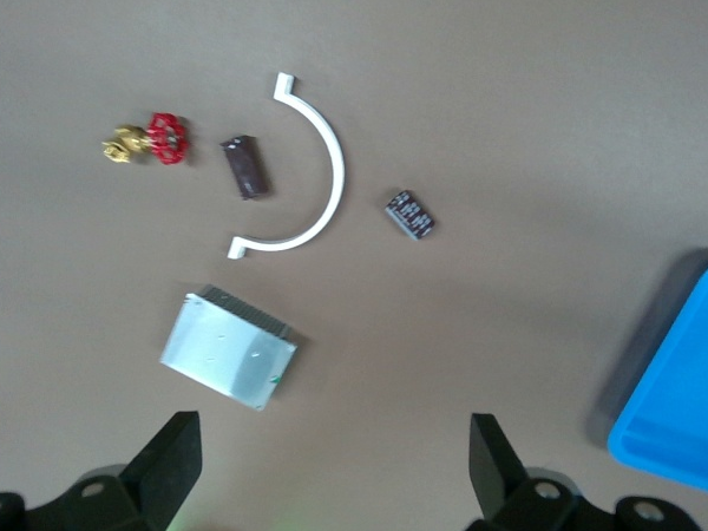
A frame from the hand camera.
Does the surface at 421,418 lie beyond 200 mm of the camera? Yes
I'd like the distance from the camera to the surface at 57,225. ~528 mm
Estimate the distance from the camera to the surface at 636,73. ~425 mm
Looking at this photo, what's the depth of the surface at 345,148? ~473 mm
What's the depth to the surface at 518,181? ~465 mm
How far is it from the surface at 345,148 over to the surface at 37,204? ~358 mm
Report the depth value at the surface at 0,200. ~525 mm
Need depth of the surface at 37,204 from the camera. ~522 mm
